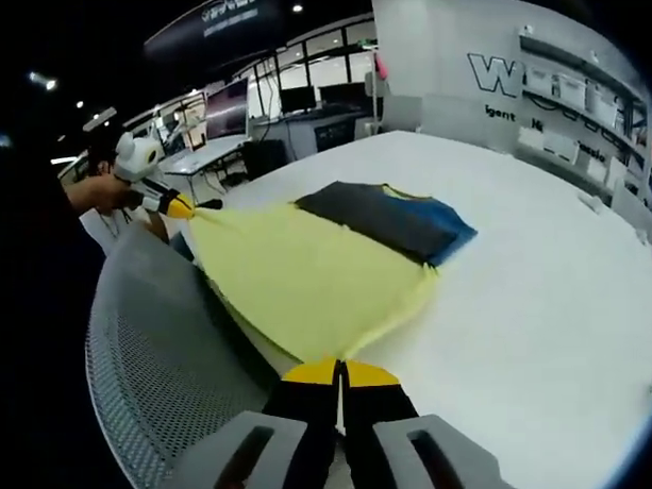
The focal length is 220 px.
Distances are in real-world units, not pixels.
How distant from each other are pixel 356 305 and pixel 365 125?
2394 millimetres

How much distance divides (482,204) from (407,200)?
0.191 metres

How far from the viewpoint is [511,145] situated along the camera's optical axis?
5.470 ft

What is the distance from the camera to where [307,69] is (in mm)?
3506

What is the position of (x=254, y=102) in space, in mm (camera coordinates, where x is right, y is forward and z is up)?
(-1925, 4935, 3822)

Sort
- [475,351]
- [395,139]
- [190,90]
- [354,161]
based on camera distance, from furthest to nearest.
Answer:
[190,90] → [395,139] → [354,161] → [475,351]

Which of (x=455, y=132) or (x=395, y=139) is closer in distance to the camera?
(x=395, y=139)

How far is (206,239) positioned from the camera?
311mm

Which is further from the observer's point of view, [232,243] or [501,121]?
[501,121]

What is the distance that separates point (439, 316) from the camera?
0.234 metres

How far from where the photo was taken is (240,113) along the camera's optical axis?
657 mm

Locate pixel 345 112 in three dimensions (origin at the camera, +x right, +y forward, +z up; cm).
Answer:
(20.7, 226.1, 153.0)

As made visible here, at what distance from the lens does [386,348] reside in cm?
21.6

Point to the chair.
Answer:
(162,363)

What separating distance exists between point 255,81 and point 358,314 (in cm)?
649.2

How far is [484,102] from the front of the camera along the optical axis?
1.658 meters

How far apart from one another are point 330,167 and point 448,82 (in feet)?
7.897

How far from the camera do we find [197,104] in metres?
4.409

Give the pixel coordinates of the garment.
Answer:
(390, 220)

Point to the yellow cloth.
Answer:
[290,276]
